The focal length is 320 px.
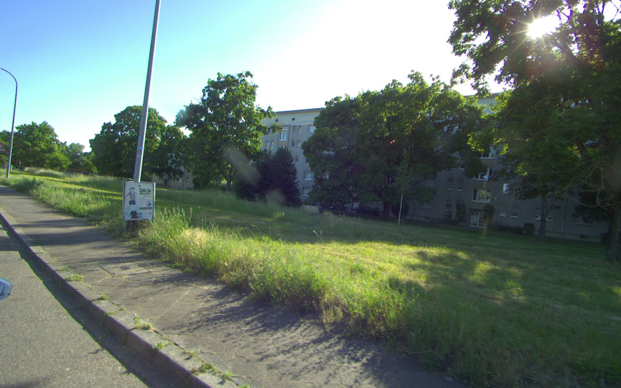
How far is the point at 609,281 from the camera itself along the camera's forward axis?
27.4 feet

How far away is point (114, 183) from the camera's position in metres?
38.1

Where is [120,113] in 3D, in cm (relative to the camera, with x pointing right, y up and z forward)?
(-3812, 1696, 6348)

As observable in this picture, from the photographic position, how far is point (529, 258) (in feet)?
37.3

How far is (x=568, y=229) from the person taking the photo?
115ft

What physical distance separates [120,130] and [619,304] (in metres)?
71.0

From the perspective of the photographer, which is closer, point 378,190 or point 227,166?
point 227,166

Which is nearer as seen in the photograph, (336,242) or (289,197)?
(336,242)

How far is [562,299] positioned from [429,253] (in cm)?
474

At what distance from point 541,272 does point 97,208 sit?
14.5m

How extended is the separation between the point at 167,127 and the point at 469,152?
205 ft

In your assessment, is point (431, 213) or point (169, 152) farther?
point (169, 152)

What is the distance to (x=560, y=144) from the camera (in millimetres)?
8026

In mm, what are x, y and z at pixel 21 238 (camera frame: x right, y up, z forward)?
(-6120, -732, 6717)

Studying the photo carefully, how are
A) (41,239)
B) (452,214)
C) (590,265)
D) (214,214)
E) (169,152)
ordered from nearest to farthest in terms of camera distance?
1. (41,239)
2. (590,265)
3. (214,214)
4. (452,214)
5. (169,152)

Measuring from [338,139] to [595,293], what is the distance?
24.4 metres

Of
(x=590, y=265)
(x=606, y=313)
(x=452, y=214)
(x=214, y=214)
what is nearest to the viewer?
(x=606, y=313)

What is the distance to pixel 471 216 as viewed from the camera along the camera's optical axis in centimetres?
4086

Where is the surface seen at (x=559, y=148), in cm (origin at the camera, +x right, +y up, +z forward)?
(628, 132, 809)

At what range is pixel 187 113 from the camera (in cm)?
2915

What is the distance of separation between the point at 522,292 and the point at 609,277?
5.38 m

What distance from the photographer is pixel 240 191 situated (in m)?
42.7

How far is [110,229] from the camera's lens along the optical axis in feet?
26.8
